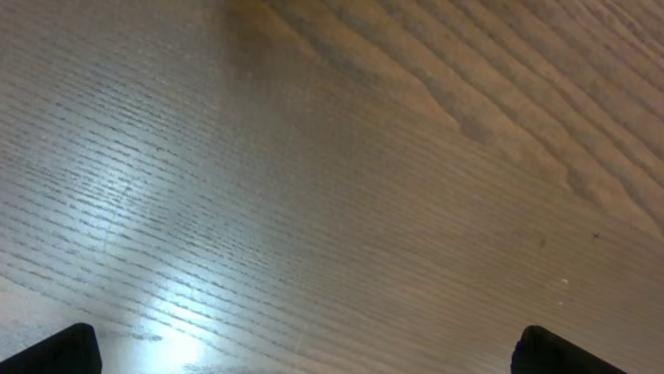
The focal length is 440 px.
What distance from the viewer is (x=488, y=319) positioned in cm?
29.7

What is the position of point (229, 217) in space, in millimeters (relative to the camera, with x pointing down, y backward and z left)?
(16, -234, 57)

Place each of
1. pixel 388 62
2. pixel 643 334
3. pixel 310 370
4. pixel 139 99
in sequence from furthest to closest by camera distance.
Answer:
pixel 643 334
pixel 310 370
pixel 388 62
pixel 139 99

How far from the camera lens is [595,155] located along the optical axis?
27.1cm

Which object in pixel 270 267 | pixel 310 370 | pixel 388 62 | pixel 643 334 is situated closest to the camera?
pixel 388 62

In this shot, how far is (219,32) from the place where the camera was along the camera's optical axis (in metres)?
0.203

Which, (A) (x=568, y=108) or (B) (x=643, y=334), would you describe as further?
(B) (x=643, y=334)

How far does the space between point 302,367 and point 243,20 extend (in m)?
0.211

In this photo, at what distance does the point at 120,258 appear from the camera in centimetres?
22.8

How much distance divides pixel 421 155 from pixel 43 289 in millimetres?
220

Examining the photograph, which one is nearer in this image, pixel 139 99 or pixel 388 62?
pixel 139 99

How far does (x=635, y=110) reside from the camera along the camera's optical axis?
10.48 inches

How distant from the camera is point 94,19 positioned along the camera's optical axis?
19.0cm

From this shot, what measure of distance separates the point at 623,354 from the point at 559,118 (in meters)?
0.205

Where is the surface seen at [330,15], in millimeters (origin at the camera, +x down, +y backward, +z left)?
(-83, -212, 1)

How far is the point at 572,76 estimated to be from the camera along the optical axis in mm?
250

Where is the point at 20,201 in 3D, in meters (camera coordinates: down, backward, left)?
(0.007, -0.207, 0.157)

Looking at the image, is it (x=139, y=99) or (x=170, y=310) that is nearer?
(x=139, y=99)

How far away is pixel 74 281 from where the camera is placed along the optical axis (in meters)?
0.227

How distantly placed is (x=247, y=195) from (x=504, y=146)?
0.487 ft

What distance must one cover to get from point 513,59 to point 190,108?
17.2 centimetres

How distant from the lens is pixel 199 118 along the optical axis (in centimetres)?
21.4

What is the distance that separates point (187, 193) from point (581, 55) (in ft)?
0.746
